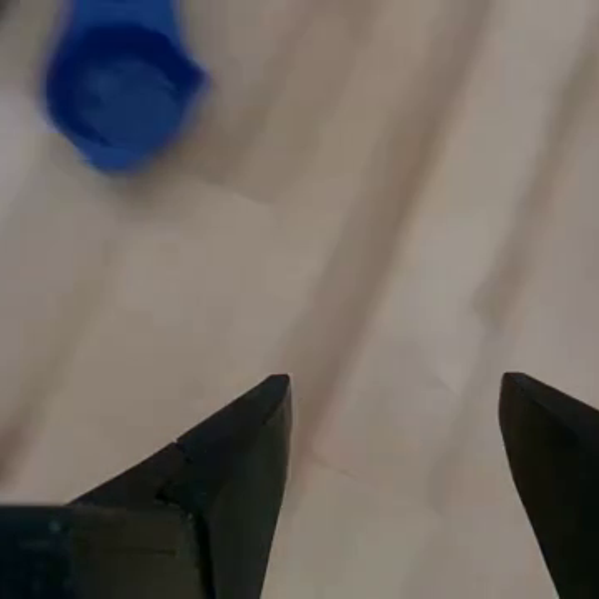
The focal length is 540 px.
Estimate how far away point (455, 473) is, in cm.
19.4
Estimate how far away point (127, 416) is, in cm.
18.9
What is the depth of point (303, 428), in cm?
19.2
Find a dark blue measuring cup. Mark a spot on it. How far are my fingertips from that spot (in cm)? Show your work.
Where the fingertips would meet: at (394, 395), depth ≈ 10.9 cm
Dark blue measuring cup: at (127, 80), depth ≈ 20.3 cm
Forward = object depth - fingertip depth = 20.3 - 10.9 = 9.4 cm
Right of the fingertips ≈ -9.2 cm
Down from the fingertips ≈ -10.3 cm
Distance = sqrt(forward^2 + right^2 + down^2) = sqrt(9.4^2 + (-9.2)^2 + (-10.3)^2) = 16.7 cm
